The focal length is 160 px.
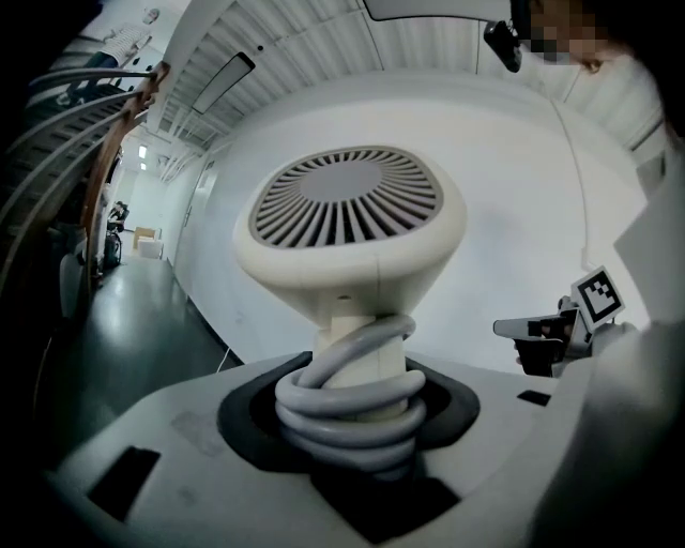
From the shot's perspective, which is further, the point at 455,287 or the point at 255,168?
the point at 255,168

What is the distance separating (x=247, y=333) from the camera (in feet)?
3.04

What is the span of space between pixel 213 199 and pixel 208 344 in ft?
4.78

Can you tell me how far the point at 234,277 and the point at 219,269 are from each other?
268 millimetres

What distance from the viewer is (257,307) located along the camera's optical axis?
90.5 cm

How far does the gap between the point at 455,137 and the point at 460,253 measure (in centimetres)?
58.8

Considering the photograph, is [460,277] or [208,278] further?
[208,278]

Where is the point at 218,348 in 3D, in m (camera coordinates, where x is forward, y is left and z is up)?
(1.040, 1.025, -0.615)

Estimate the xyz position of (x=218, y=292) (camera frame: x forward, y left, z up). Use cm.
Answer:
(111.6, 103.2, -16.4)

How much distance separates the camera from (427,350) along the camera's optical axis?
53.7 centimetres

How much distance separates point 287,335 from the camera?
794 millimetres

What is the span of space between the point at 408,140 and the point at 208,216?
192.5 centimetres

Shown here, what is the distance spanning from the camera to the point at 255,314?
91.0 cm

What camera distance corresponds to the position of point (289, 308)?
2.642ft

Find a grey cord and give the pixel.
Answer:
(352, 401)

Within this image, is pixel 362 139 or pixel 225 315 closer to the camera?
pixel 362 139

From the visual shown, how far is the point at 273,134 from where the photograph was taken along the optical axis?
108.4 cm

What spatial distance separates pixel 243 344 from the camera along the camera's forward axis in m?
0.94
